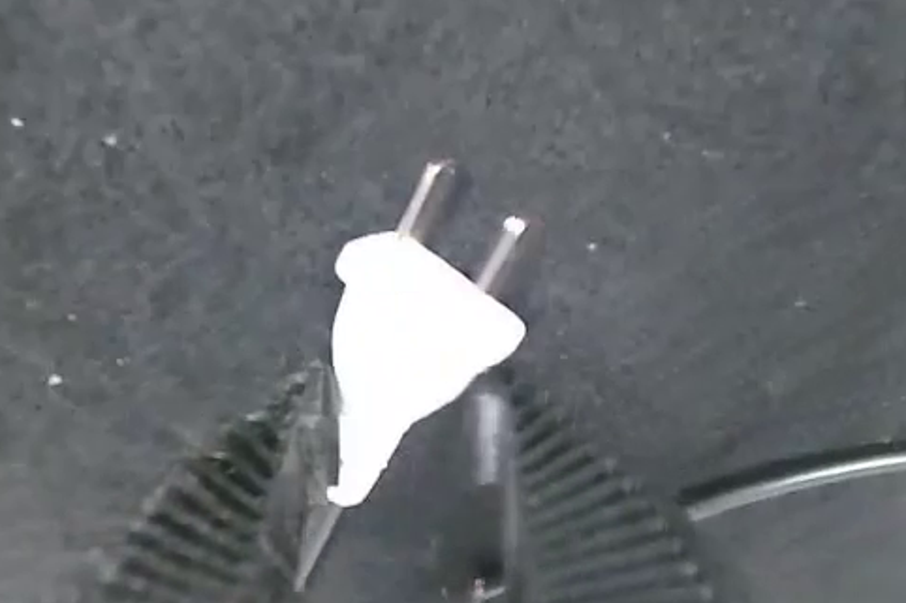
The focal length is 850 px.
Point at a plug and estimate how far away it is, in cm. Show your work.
Pixel: (418, 329)
Opposite edges: (336, 268), (461, 393)
Apparent span = sqrt((461 - 336)**2 + (393 - 268)**2) = 177 px
Physical span ~ 2.4 cm
Distance from the camera = focal length * physical span / apparent span = 850 * 2.4 / 177 = 11.5 cm
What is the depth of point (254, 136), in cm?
10.9
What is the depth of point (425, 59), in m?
0.107
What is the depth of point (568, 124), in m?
0.112
